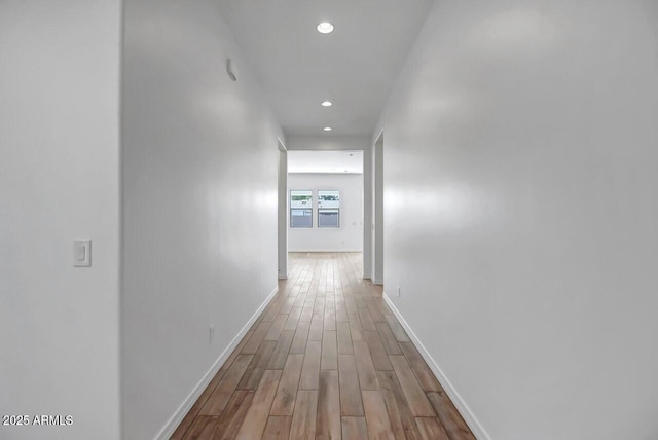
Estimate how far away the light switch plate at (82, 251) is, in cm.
127.0
